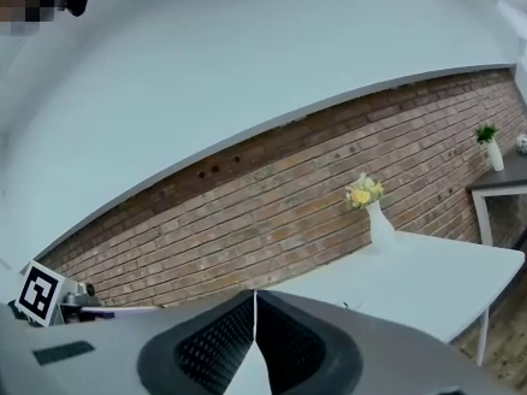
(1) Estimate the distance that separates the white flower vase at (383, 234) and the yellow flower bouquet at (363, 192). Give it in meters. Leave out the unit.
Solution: 0.188
